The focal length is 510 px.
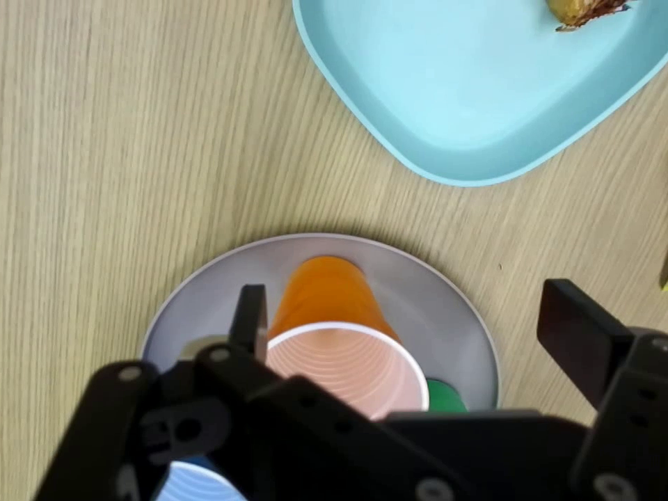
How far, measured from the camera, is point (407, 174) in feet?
1.063

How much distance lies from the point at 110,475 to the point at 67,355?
0.335 meters

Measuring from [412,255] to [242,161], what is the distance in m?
0.125

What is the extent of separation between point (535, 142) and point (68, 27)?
0.931 feet

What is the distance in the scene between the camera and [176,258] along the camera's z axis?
1.125 ft

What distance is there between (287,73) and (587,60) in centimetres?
17.5

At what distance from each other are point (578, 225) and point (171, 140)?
0.267 meters

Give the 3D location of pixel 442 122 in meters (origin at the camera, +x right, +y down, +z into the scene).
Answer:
(0.066, -0.078, 0.315)

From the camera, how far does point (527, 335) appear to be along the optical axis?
0.370 metres

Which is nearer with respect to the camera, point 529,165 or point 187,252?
point 529,165

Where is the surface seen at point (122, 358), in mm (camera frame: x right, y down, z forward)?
(-158, 81, 372)

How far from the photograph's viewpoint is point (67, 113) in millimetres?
306

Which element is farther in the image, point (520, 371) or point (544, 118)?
point (520, 371)

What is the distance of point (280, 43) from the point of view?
0.967 ft

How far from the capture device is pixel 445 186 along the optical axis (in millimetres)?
329

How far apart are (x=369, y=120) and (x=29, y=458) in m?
0.380

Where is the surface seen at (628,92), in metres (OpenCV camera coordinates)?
(0.163, -0.088, 0.293)

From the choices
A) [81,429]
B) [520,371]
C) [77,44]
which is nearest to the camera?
[81,429]

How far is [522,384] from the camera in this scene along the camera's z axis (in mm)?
387

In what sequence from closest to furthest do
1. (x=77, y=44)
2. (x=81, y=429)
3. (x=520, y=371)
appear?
1. (x=81, y=429)
2. (x=77, y=44)
3. (x=520, y=371)

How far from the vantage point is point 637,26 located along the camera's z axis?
0.299 metres

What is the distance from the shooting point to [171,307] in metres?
0.350
